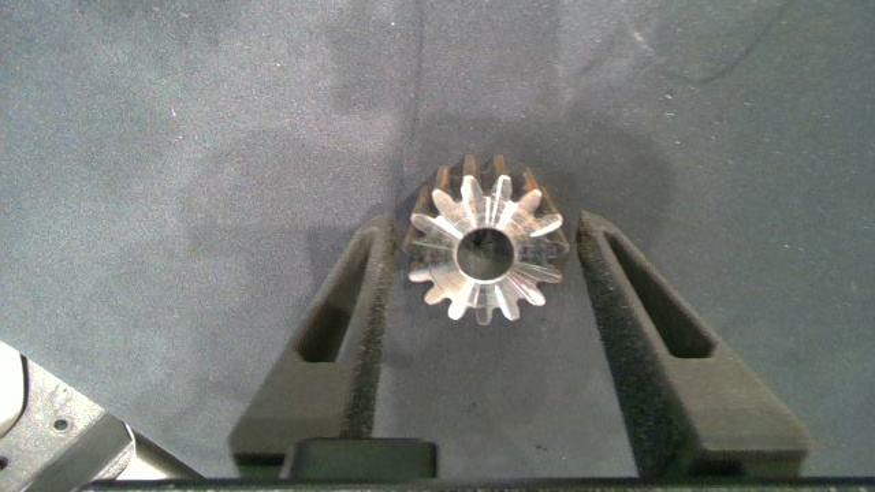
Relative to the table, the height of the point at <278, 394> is 7.6 cm.
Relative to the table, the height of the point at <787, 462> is 8.2 cm.
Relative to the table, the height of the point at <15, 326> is 0.0 cm.
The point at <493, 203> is 2.8 cm above the table.
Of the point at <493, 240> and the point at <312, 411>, the point at <493, 240> is lower.
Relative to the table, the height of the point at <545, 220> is 2.6 cm.
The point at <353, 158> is 0.0 cm above the table.
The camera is 13.0 cm above the table.
